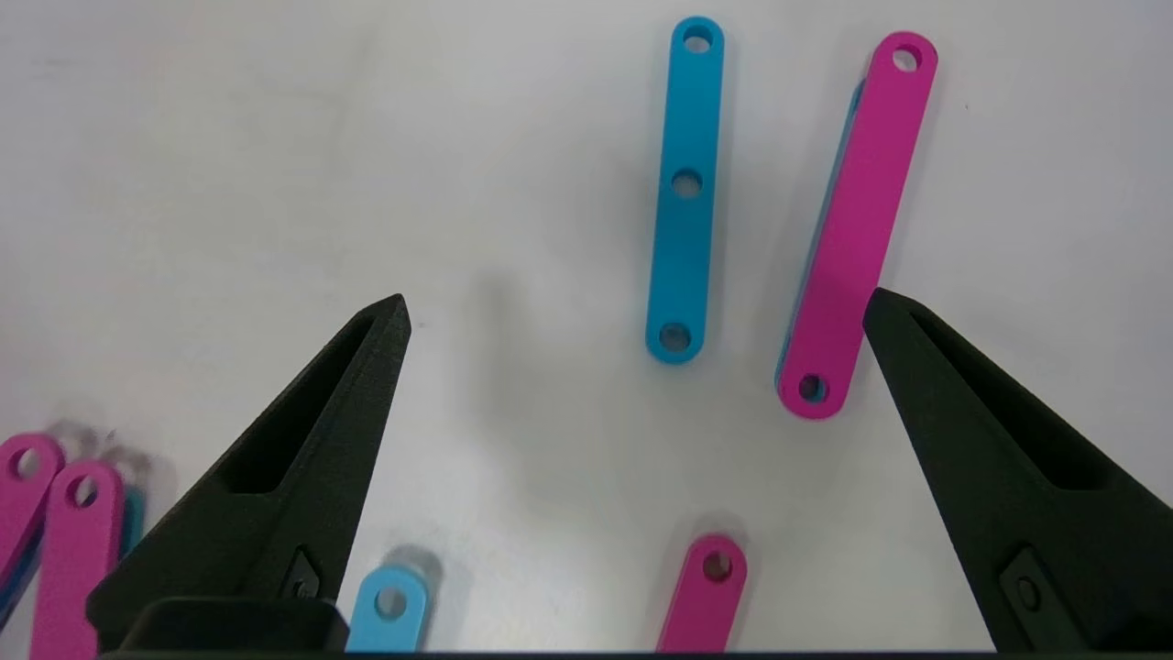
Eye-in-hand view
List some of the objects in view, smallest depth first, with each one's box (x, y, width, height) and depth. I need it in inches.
1. blue plastic strip: [345, 566, 85, 87]; 6.6 in
2. pink plastic strip: [29, 461, 96, 199]; 6.8 in
3. pink plastic strip: [656, 534, 92, 119]; 6.8 in
4. pink plastic strip: [777, 32, 160, 387]; 7.0 in
5. blue plastic strip: [645, 16, 79, 348]; 7.3 in

